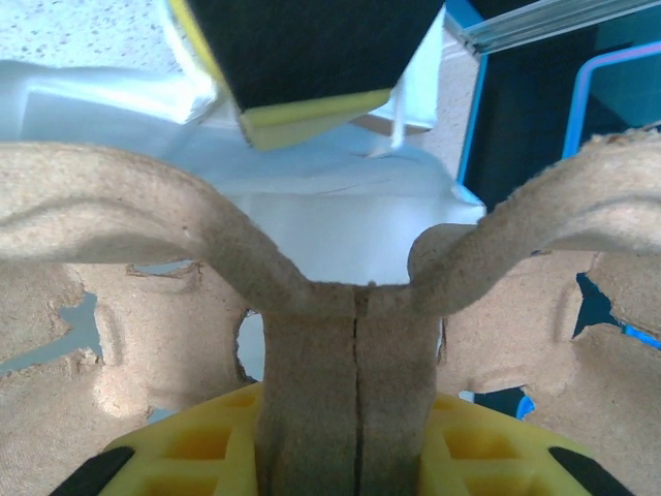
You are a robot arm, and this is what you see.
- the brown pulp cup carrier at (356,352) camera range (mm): 65
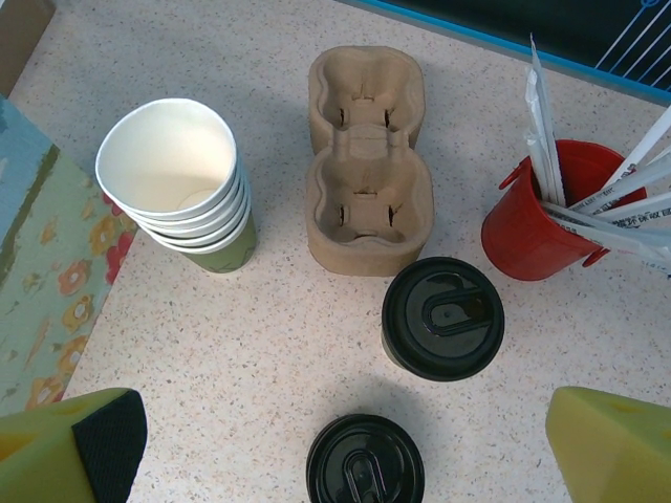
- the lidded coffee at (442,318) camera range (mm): 285
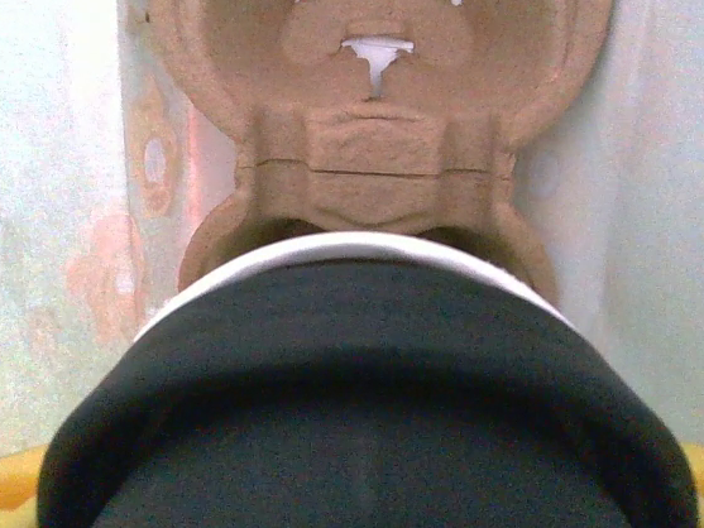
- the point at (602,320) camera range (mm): 182
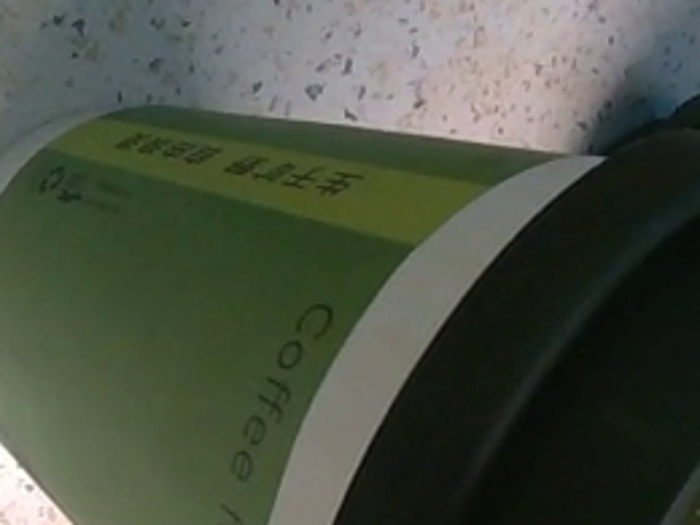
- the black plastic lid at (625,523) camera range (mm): 82
